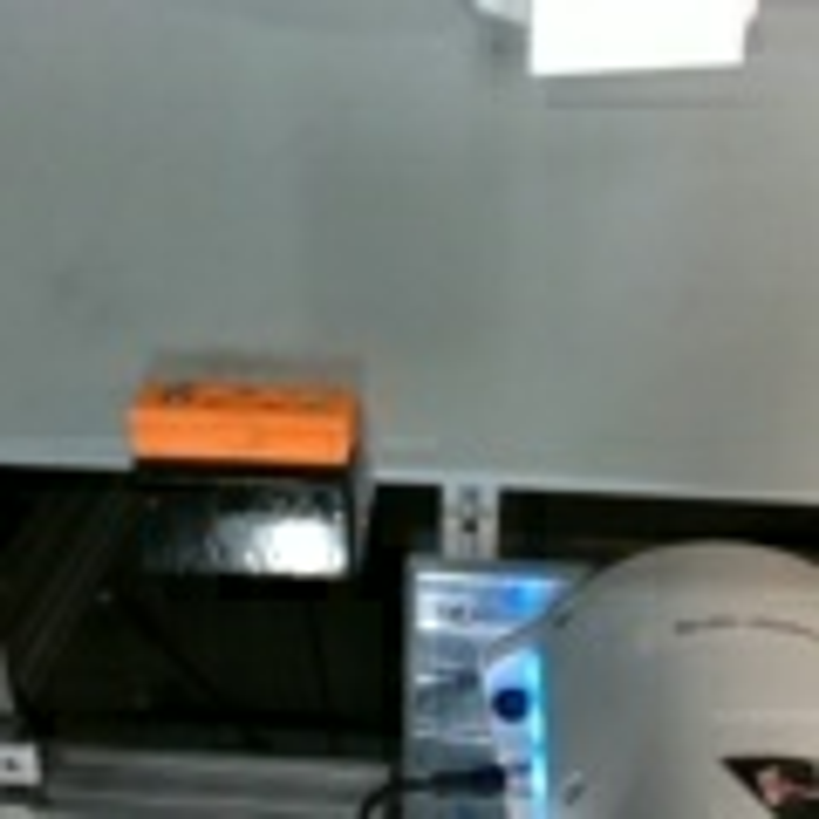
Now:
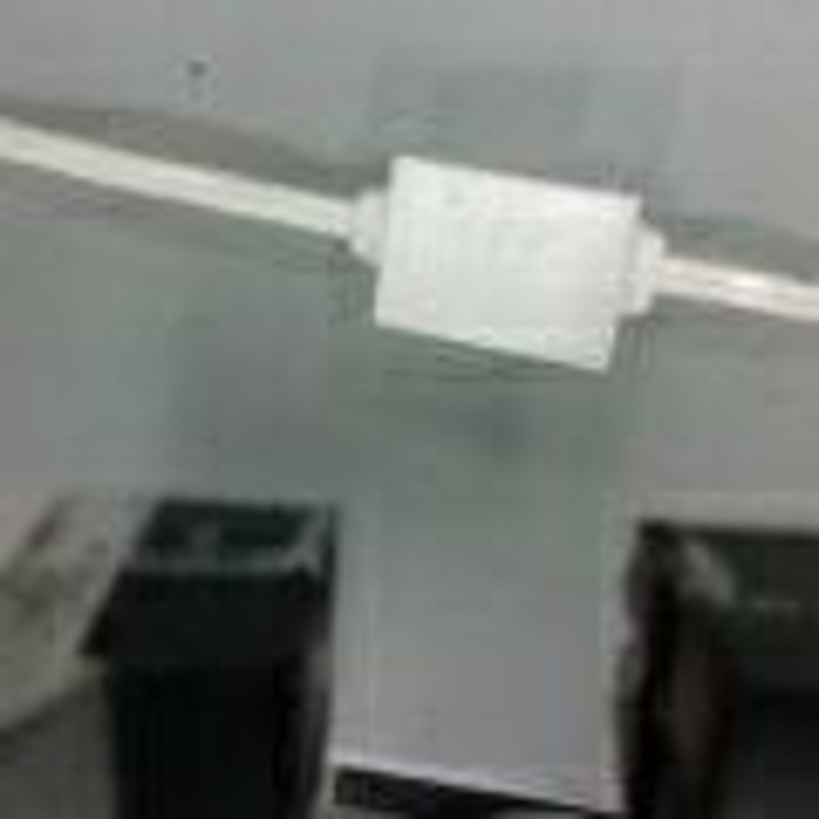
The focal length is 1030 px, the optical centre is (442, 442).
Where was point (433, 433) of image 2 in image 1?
[572, 173]
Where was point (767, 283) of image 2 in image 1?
out of view
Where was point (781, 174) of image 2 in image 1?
out of view
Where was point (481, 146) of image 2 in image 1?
out of view
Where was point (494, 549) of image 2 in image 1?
[638, 274]
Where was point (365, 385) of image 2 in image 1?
[506, 137]
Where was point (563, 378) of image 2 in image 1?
[687, 100]
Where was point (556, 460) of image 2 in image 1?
[687, 181]
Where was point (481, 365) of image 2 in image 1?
[610, 100]
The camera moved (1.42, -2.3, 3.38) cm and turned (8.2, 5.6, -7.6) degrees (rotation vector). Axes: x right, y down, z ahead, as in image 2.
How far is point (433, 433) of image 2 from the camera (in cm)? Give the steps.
Match in image 1: (572, 173)
Lens distortion: small
With the camera's turn undone = (572, 173) rotated by (-8.2, -5.6, 7.6) degrees = (492, 339)
Parallax in y = 339 - 433 = -94 px
Pixels from centre = 339 - 442 = -103 px
Depth = (focal length * move down - pixels from centre * move ahead) / parallax = (1030 * (-2.3) - (-103) * 3.38) / (-94) = (-2369 - (-348.14)) / (-94) = -2020.86 / (-94) = 21.5 cm
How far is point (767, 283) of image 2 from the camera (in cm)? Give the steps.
Match in image 1: out of view, so can't triangulate
Estimated depth: about 19.8 cm
